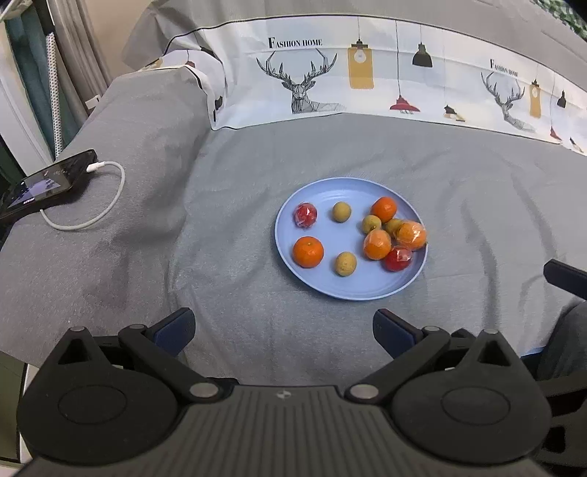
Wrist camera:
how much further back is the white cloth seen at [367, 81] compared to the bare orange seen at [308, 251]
25.0 cm.

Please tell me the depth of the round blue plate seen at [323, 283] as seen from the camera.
32.1 cm.

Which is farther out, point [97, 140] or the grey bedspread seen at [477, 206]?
The grey bedspread seen at [477, 206].

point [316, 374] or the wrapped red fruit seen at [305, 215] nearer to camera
Point [316, 374].

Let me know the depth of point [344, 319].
29.6 cm.

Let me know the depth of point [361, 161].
46.0 cm.

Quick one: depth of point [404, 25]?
46.4 cm.

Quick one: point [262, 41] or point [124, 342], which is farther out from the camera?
Point [262, 41].

